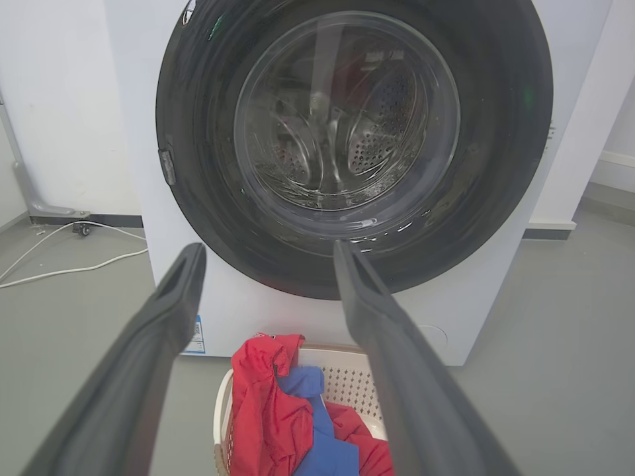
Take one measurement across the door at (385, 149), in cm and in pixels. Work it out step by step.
Physical size ≈ 48.9 cm
Edges: (159, 149), (543, 149)
Size in the image = 543 - 159 = 384 px
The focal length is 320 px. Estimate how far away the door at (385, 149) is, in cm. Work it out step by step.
Depth = focal length · physical size / size in the image = 320 · 48.9 / 384 = 40.8 cm
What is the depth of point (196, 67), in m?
0.381
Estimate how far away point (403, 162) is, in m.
0.504
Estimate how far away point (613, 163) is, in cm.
139.0
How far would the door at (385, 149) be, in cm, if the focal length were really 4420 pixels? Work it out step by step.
Depth = focal length · physical size / size in the image = 4420 · 48.9 / 384 = 562.9 cm
